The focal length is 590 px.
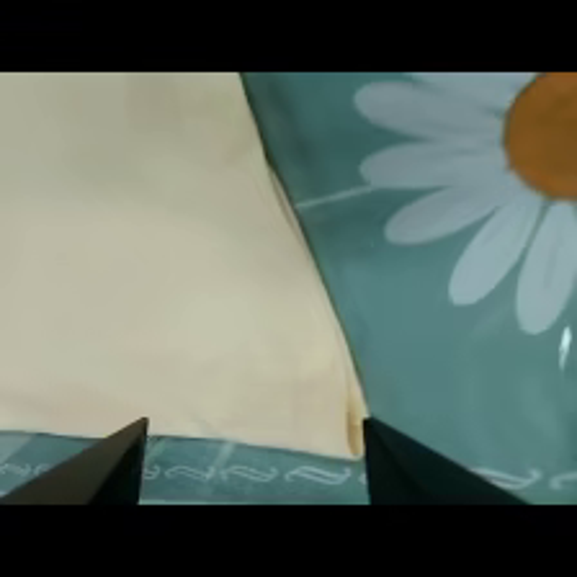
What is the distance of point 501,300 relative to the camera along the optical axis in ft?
0.596

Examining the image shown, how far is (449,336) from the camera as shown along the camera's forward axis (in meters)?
0.195

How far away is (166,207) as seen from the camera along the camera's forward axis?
0.721ft

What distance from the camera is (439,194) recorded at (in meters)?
0.176

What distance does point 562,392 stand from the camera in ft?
0.609

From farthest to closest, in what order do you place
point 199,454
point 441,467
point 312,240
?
point 199,454 → point 312,240 → point 441,467

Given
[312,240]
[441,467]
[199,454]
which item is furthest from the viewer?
[199,454]

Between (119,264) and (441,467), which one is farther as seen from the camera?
(119,264)

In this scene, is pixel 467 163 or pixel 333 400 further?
pixel 333 400

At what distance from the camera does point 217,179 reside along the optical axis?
0.205 meters

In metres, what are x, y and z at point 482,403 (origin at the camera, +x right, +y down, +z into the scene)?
(0.079, 0.028, 0.200)

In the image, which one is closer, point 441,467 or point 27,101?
point 441,467

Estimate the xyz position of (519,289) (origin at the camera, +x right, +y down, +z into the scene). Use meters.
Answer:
(0.081, -0.010, 0.178)

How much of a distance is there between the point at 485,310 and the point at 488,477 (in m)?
0.069

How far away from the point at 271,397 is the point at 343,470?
0.146ft

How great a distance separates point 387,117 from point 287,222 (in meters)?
0.047

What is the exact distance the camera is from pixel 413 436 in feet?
0.728

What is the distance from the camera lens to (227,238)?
21.3cm

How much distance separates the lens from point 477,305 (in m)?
0.186

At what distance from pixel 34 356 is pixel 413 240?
0.650ft

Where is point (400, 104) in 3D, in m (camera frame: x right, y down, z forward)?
(0.043, -0.063, 0.170)

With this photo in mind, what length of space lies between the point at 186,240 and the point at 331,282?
5.7cm
